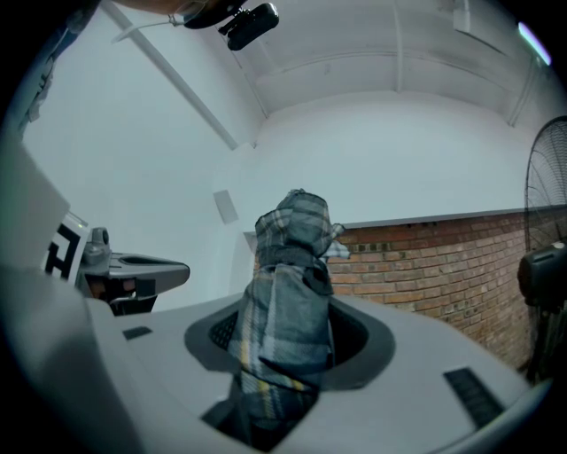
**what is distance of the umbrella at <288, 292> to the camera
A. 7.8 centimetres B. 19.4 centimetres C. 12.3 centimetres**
A

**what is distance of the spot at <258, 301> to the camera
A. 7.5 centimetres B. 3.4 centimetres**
A

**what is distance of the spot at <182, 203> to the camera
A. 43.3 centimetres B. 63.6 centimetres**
B

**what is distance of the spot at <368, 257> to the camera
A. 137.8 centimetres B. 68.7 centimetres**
B

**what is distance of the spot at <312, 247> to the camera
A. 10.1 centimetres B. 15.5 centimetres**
A

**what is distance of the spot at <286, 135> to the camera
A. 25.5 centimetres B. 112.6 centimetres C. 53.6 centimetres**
B

